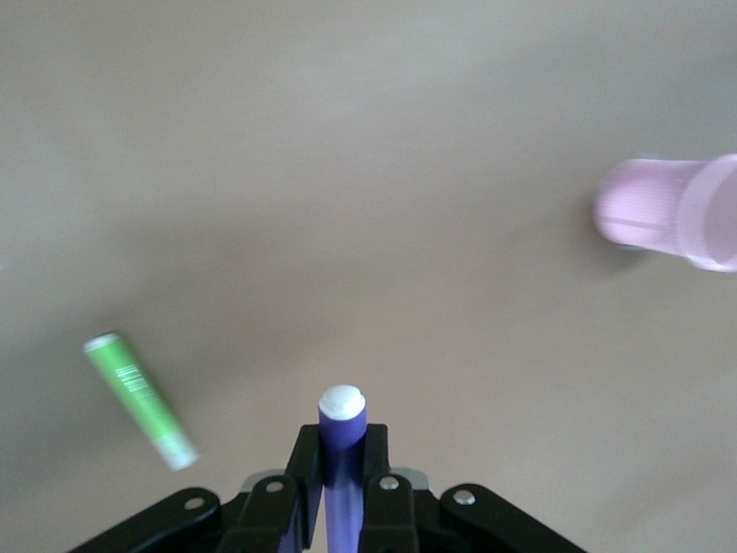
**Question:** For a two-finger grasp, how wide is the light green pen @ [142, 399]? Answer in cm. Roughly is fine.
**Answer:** 3

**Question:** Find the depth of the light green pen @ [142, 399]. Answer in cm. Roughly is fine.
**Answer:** 36

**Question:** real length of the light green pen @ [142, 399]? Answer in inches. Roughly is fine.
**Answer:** 5

